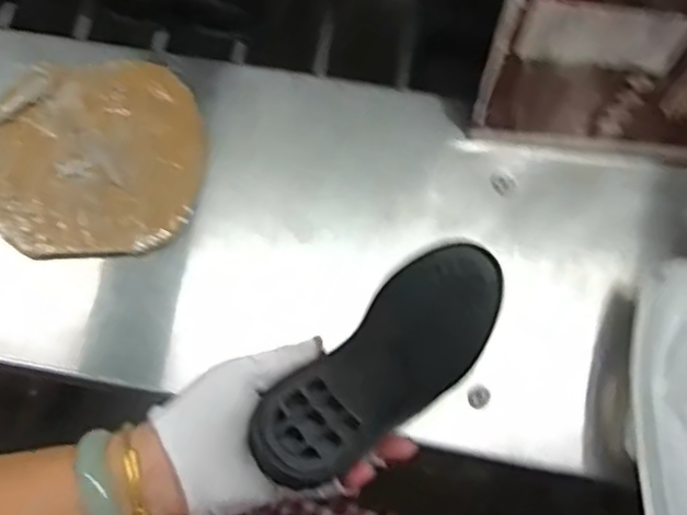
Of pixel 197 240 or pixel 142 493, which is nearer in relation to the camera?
pixel 142 493

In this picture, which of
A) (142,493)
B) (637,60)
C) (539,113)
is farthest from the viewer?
(539,113)

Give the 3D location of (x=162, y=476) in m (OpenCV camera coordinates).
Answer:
(-0.094, 0.114, 0.364)

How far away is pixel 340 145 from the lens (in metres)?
0.514

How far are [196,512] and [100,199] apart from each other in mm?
216

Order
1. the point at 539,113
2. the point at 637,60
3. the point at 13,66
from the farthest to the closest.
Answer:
the point at 13,66 > the point at 539,113 > the point at 637,60

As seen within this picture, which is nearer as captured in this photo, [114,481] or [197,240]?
[114,481]

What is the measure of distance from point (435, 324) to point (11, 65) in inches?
14.60

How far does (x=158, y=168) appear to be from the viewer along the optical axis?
48.1cm

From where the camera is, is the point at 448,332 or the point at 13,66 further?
the point at 13,66

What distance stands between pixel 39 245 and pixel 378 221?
0.230 m

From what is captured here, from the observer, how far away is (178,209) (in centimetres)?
48.1

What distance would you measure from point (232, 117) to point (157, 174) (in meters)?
0.068

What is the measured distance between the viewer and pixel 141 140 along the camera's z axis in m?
0.487

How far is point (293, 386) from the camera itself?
1.302ft

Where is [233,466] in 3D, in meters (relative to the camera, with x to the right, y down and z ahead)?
(-0.059, 0.112, 0.380)

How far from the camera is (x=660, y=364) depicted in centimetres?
43.1

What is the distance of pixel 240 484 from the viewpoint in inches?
15.05

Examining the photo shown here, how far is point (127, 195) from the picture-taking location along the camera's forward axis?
47.1cm

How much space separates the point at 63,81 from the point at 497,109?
11.85 inches

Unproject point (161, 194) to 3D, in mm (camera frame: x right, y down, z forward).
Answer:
(-123, -43, 478)

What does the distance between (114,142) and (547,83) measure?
0.283 meters

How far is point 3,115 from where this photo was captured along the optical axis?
1.583ft
